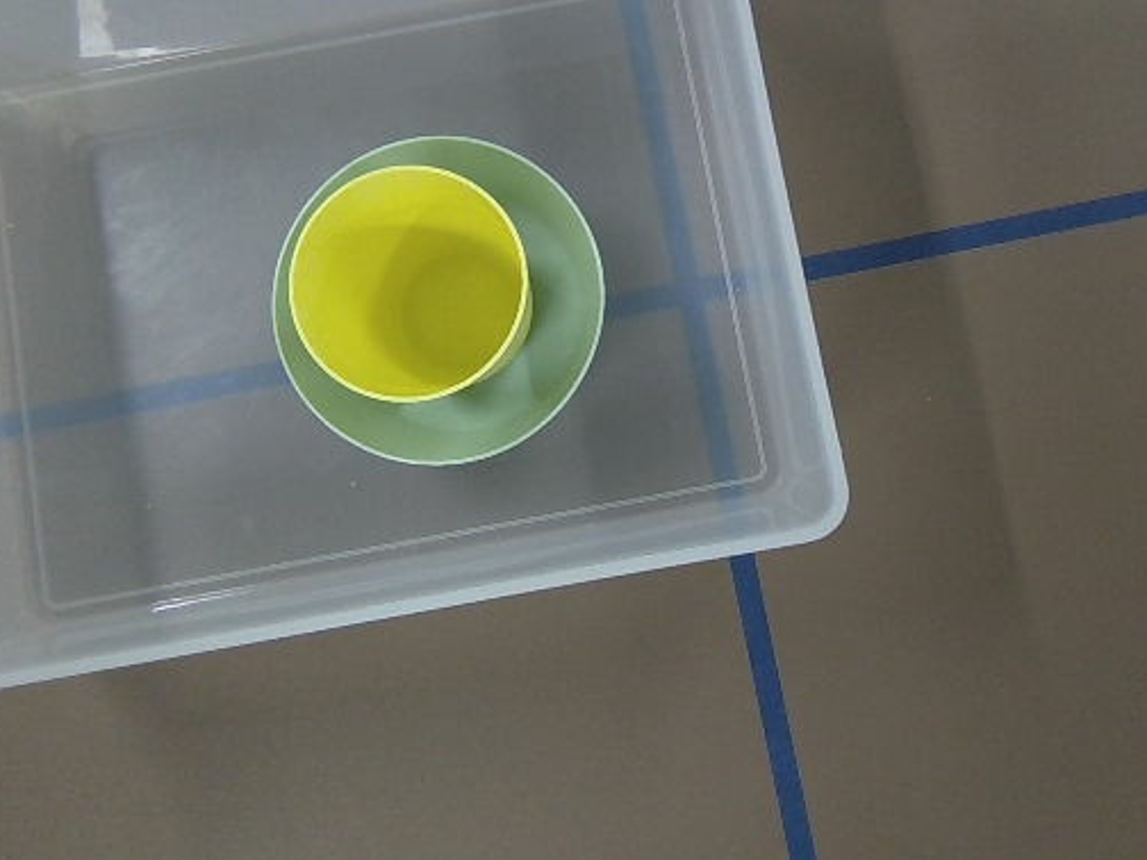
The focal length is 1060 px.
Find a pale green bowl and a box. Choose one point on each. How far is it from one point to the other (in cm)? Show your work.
Pale green bowl: at (460, 428), depth ≈ 40.1 cm
Box: at (171, 55), depth ≈ 43.0 cm
Difference in the image plane ≈ 19.4 cm
Depth difference = 43.0 - 40.1 = 2.9 cm
Distance = √(difference in the image plane² + depth difference²) = √(19.4² + 2.9²) = 19.6 cm
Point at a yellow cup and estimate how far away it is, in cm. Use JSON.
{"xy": [410, 269], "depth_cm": 41.1}
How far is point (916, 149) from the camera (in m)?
0.427
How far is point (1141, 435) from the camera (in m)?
0.415
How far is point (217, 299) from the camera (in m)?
0.424
